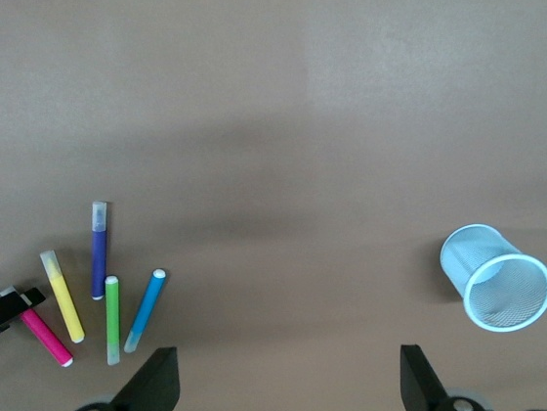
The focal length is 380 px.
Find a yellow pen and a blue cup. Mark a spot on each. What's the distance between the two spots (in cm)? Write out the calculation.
Yellow pen: at (49, 257), depth ≈ 47.4 cm
Blue cup: at (504, 287), depth ≈ 44.6 cm
Offset in the image plane ≈ 56.2 cm
Depth offset = 47.4 - 44.6 = 2.8 cm
Straight-line distance = √(offset in the image plane² + depth offset²) = √(56.2² + 2.8²) = 56.3 cm
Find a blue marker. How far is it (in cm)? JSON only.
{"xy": [157, 280], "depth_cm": 47.7}
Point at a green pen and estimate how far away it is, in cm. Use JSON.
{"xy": [111, 283], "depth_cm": 48.0}
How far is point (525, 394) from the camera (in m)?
0.535
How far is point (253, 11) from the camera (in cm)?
39.7
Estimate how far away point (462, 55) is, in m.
0.406
